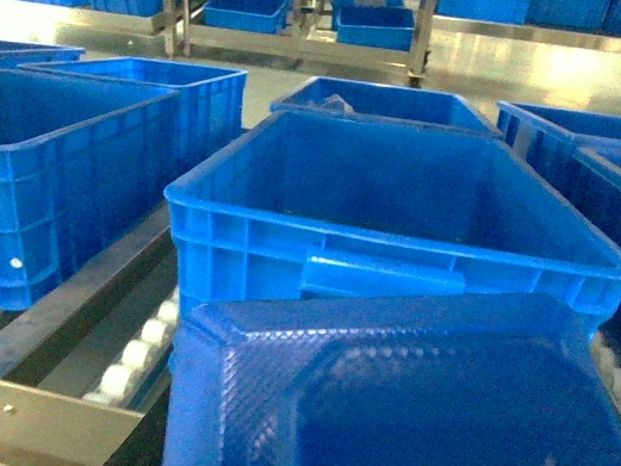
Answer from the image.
further back: pixel (531, 386) or pixel (80, 243):
Pixel (80, 243).
depth separation pixel (74, 237) to pixel (529, 123):
14.2 in.
pixel (356, 92) observed depth:
44.4 in.
sensor-to-pixel (20, 260) distance:
17.3 in.
pixel (272, 148) depth value:
24.7 in.
pixel (531, 386) ↔ pixel (74, 237) distance:
20.3 in.
measured distance pixel (20, 260) to pixel (272, 148):
12.5 in.
